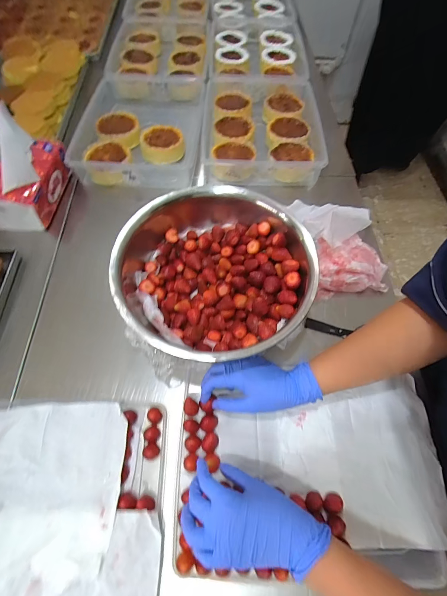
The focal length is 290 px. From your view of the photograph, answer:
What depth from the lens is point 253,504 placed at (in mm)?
322

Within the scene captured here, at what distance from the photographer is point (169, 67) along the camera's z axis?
90.5cm

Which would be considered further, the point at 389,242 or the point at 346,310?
the point at 389,242

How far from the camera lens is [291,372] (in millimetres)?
422

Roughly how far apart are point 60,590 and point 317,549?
29.8 centimetres

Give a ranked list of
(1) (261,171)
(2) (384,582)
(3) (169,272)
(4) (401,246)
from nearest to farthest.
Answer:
(2) (384,582) → (3) (169,272) → (1) (261,171) → (4) (401,246)

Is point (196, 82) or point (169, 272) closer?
point (169, 272)

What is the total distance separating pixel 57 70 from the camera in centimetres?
84.1

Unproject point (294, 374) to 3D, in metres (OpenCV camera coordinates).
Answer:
(0.103, 0.110, 0.419)

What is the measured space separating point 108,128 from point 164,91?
0.197 meters

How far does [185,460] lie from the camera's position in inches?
16.30

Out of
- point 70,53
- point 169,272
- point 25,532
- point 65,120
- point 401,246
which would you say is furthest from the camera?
point 401,246

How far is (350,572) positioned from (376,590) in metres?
0.025

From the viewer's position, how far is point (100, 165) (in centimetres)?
64.1

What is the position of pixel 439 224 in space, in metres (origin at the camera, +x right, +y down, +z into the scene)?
(1.309, -0.443, 1.749)

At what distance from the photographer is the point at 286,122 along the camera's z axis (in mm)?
762

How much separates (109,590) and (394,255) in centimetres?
180.0

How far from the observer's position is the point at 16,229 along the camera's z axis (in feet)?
2.003

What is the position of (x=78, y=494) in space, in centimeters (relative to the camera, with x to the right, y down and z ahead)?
(-19.1, 25.9, 37.9)

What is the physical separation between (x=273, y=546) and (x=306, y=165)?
2.202ft

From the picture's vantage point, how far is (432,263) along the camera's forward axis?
1.140 feet

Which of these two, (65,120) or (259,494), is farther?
(65,120)

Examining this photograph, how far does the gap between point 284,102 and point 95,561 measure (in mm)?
1020
